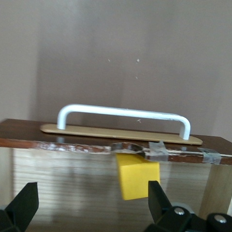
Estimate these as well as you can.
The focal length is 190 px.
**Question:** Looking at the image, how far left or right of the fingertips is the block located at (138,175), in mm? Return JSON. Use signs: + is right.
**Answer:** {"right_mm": 50}

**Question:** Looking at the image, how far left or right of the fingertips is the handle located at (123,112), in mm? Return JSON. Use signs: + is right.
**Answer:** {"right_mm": 33}

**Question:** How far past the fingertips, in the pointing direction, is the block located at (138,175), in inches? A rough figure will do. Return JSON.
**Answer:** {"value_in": 2}

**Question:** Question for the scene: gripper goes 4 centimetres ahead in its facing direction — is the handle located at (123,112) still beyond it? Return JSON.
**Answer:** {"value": true}

